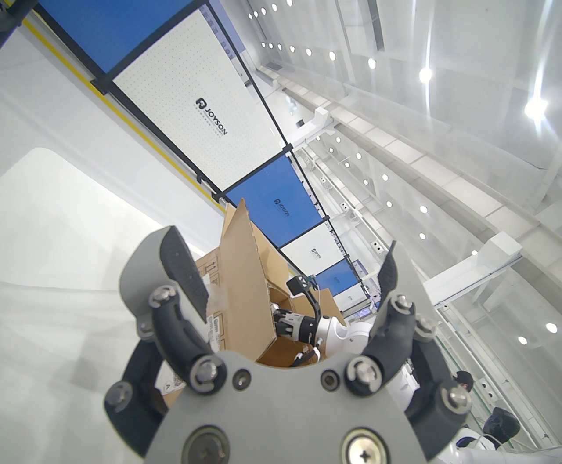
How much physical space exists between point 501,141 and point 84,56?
5.68 meters

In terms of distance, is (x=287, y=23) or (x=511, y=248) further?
(x=287, y=23)

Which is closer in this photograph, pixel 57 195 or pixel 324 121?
pixel 57 195

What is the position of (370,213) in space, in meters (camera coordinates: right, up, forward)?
(2.789, 0.627, 7.002)

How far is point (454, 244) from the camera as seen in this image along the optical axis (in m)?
5.11

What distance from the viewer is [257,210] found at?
9.882ft

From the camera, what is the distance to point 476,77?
10.331 feet

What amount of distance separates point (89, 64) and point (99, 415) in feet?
8.07

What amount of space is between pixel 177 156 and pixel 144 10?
1.21 meters

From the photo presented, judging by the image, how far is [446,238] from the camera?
5.24 m

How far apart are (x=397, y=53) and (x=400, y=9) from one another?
790 millimetres

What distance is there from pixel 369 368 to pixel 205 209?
2.48 metres

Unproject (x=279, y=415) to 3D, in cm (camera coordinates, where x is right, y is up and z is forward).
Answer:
(-0.2, -4.5, 4.9)

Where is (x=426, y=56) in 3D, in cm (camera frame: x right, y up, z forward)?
(263.7, 333.1, 367.8)

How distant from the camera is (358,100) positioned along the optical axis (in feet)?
19.55

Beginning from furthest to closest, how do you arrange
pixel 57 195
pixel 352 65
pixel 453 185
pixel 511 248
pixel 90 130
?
pixel 352 65 > pixel 453 185 > pixel 511 248 > pixel 90 130 > pixel 57 195

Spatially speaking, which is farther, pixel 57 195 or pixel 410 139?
pixel 410 139

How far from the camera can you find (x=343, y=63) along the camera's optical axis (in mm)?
5662

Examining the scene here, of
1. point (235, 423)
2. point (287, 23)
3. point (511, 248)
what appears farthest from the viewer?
point (287, 23)

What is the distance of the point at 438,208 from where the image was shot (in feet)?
16.62

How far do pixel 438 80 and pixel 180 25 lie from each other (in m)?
4.54

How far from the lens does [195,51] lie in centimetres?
169.7

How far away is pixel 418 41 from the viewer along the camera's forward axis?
142.55 inches
